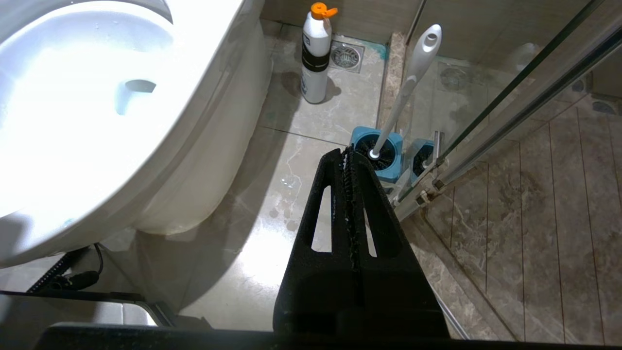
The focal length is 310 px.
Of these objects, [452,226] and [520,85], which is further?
[452,226]

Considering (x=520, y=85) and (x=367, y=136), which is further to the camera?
(x=367, y=136)

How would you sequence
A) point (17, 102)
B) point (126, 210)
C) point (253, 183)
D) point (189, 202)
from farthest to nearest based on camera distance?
point (253, 183)
point (189, 202)
point (17, 102)
point (126, 210)

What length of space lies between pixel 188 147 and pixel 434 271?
54.2 centimetres

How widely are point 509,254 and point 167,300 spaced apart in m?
0.75

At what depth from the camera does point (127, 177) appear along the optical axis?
31.7 centimetres

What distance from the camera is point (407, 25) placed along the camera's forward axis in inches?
34.00

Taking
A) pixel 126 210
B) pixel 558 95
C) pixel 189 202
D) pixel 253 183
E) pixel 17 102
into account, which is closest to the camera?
pixel 558 95

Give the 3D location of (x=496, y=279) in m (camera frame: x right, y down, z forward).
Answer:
(0.391, 0.220, 0.659)

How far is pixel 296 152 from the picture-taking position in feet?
2.61

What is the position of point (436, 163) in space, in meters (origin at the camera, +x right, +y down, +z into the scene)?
(0.165, -0.017, 0.419)

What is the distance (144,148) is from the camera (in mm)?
331

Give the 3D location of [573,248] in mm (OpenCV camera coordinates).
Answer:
(580, 162, 690)

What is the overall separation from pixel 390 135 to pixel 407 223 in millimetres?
208

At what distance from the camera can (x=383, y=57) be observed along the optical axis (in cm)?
92.6

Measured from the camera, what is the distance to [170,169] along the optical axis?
394mm

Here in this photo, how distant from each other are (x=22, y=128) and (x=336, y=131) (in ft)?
2.01

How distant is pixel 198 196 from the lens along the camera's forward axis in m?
0.64

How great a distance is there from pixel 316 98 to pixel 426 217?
40.7 cm

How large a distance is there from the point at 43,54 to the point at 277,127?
0.47 m

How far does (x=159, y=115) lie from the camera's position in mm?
348

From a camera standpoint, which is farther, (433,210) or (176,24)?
(433,210)

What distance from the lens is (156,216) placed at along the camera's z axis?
585mm
